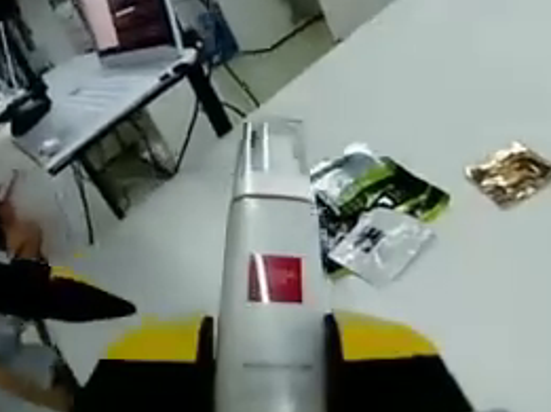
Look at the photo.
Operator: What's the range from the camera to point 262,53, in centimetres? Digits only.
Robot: 364.6
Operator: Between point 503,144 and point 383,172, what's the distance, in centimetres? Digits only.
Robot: 11.8
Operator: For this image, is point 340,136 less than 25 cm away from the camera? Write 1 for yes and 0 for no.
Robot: 0
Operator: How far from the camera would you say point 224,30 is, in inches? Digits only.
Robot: 152.5
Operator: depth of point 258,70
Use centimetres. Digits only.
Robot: 328.9
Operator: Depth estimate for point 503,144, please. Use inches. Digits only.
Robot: 14.4
